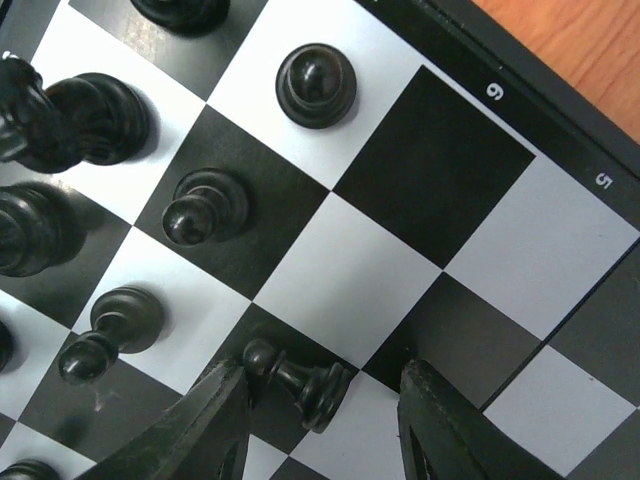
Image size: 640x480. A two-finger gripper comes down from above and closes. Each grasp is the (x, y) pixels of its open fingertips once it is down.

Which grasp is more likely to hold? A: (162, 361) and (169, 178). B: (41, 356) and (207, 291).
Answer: B

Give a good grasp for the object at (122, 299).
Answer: [[59, 265], [183, 374]]

